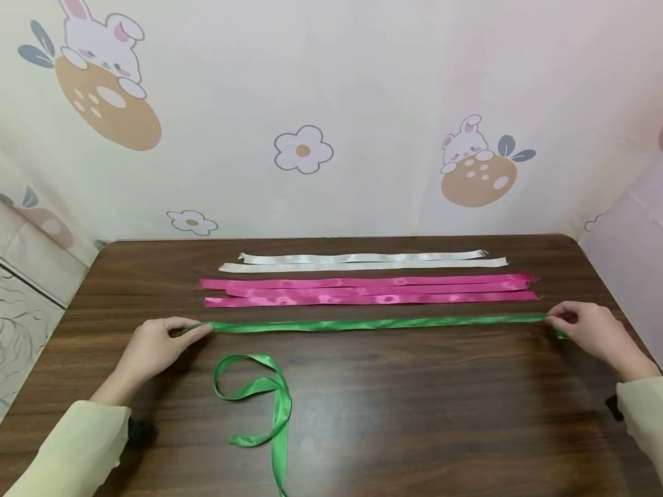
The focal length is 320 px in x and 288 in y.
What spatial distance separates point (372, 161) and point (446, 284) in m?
0.287

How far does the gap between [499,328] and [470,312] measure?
57 mm

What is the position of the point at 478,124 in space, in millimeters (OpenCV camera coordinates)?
(226, -213, 478)

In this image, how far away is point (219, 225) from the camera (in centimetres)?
65.1

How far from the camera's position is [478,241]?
67.0cm

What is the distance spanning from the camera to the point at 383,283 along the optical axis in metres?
0.596

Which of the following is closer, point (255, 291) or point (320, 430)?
point (320, 430)

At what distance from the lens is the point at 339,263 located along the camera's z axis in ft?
2.055

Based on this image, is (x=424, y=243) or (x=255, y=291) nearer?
(x=255, y=291)

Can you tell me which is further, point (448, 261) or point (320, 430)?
point (448, 261)

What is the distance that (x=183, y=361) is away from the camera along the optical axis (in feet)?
1.759

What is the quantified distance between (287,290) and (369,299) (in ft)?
0.488

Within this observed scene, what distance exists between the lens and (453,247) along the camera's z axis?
66.4 centimetres

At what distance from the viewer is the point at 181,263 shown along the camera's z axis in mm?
652

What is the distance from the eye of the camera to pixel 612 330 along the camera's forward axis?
0.419 m

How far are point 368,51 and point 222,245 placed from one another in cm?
46.5

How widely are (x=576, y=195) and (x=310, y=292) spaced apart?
54.2 cm

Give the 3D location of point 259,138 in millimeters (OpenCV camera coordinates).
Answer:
(-123, -212, 575)

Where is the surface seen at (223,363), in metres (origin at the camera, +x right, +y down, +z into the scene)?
(-0.164, 0.195, 0.511)

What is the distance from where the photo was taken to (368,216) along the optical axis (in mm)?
626

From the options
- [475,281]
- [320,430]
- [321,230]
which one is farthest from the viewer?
[321,230]

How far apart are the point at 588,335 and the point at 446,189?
33.9cm

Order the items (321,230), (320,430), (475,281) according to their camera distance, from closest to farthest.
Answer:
(320,430) < (475,281) < (321,230)
